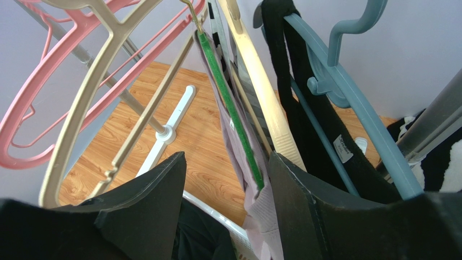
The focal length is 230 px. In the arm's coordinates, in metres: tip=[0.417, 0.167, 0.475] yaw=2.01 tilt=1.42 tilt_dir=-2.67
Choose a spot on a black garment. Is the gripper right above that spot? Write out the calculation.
Black garment: at (203, 238)
Going straight down, the gripper lands at: (275, 235)
Gap right in the picture: about -0.137 m
Gap up in the picture: about -0.013 m
Picture right, in the arm's axes = (cos(yaw), sin(yaw)) = (cos(2.01), sin(2.01)) = (-0.425, 0.905)
Picture up, in the arm's axes = (-sin(yaw), cos(yaw)) = (-0.905, -0.425)
Move = gap right * picture right + gap up * picture up = -0.137 * (-0.425, 0.905) + (-0.013) * (-0.905, -0.425) = (0.070, -0.118) m
New position = tip + move = (0.417, 0.167) + (0.070, -0.118) = (0.487, 0.049) m
Length of the move = sqrt(0.070^2 + (-0.118)^2) = 0.137 m
Lined up (within 0.02 m)? 0.137 >= 0.02, so no
